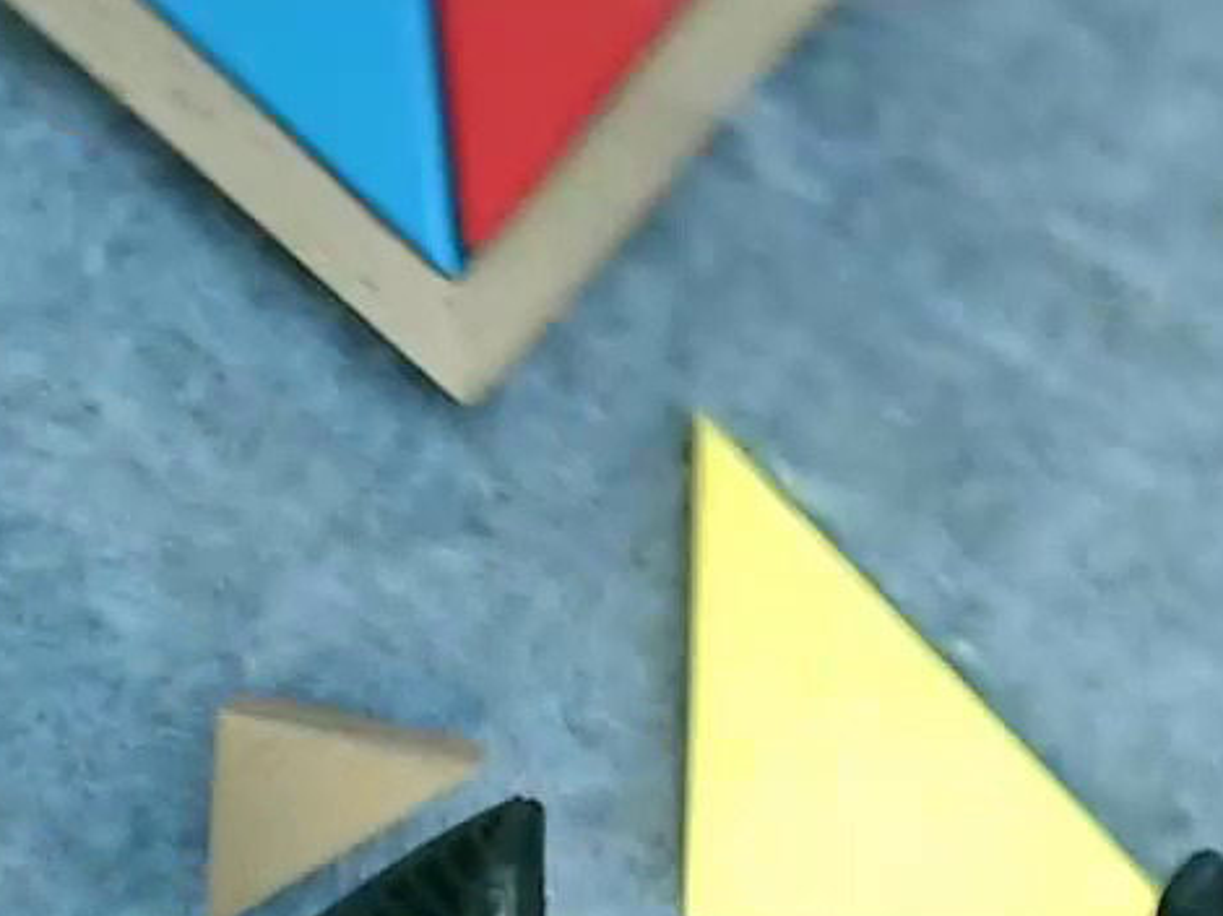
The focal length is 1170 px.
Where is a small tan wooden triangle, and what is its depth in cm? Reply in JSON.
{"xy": [313, 781], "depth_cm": 15.1}
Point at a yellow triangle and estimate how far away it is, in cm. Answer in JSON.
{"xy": [862, 797], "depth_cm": 15.4}
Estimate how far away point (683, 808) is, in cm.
15.9
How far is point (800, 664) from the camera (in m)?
0.146
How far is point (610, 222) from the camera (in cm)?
12.3
